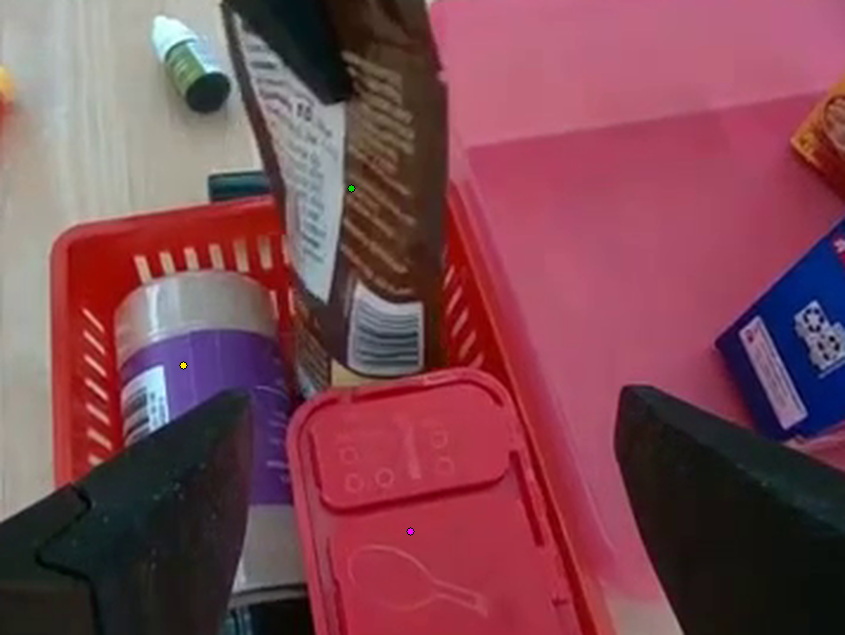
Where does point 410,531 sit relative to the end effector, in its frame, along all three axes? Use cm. 0.1 left, 3.8 down and 2.3 forward
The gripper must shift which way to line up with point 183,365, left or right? left
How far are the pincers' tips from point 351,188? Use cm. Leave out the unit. 6.4
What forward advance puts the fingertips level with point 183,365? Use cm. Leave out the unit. 8.3
